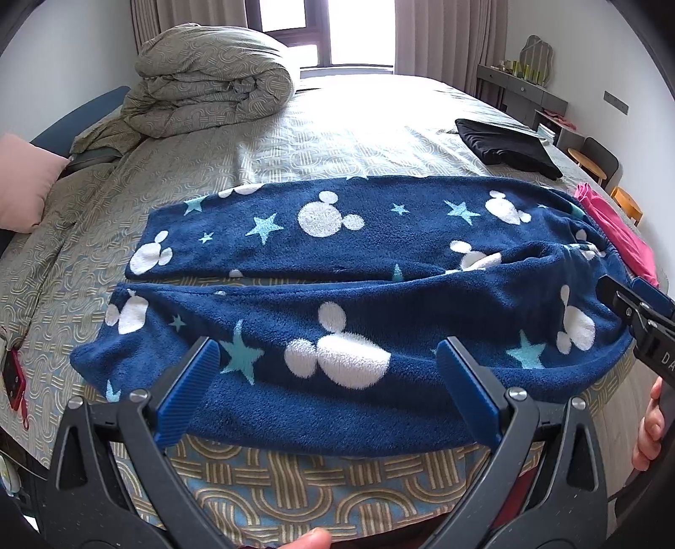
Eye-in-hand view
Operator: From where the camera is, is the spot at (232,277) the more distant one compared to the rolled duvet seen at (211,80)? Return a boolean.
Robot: False
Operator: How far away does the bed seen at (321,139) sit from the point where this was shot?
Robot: 56.2 centimeters.
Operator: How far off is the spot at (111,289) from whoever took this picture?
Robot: 30.7 centimeters.
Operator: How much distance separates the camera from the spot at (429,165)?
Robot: 46.4 centimeters.
